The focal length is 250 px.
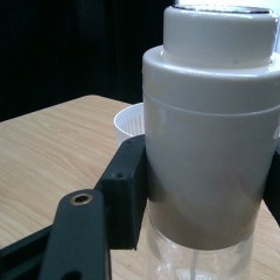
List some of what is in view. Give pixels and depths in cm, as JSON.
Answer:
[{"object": "white-capped bottle", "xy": [210, 129], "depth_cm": 6.2}]

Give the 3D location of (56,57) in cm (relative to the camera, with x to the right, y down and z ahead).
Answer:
(-44.0, -44.5, 145.8)

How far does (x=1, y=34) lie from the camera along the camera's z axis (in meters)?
1.223

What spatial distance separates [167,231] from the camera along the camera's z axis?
3.32 inches

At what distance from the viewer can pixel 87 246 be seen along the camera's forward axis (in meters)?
0.052

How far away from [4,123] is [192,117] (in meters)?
0.619

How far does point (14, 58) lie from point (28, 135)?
0.919 m

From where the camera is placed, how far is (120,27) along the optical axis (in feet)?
5.052

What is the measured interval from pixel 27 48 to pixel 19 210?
117.6cm

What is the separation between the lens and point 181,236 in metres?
0.081

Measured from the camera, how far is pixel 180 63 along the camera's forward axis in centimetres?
6.2

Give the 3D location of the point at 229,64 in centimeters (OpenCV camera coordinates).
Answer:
(2.1, -1.8, 5.8)

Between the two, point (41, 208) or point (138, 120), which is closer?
point (41, 208)

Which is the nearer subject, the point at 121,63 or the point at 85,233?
the point at 85,233

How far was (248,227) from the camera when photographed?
8.0 centimetres

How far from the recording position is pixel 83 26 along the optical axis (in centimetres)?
150.5

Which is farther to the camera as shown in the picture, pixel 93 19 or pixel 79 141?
pixel 93 19

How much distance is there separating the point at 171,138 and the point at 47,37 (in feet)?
4.890
